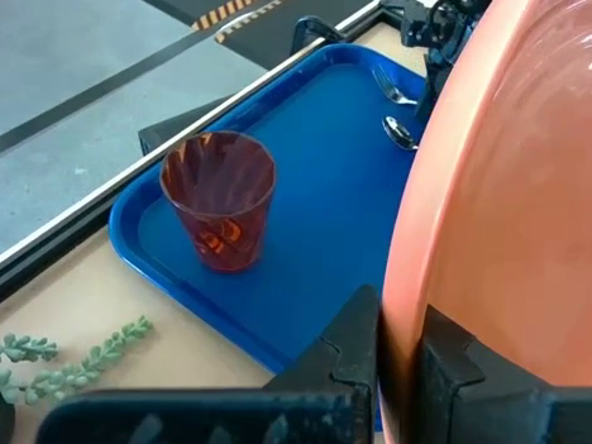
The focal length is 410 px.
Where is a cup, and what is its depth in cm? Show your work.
Position in the image: (218, 171)
Edges: (197, 136), (259, 251)
Apparent span = √((259 − 197)² + (251 − 136)²) = 131 px
Real span ≈ 12.3 cm
Distance from the camera = focal length × real span ÷ apparent span = 410 × 12.3 ÷ 131 = 38.5 cm
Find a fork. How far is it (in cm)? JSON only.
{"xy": [388, 89], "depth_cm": 61.1}
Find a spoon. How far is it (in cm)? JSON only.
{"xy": [397, 132], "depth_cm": 57.4}
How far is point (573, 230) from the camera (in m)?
0.153
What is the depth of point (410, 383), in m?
0.077
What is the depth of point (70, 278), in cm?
38.8
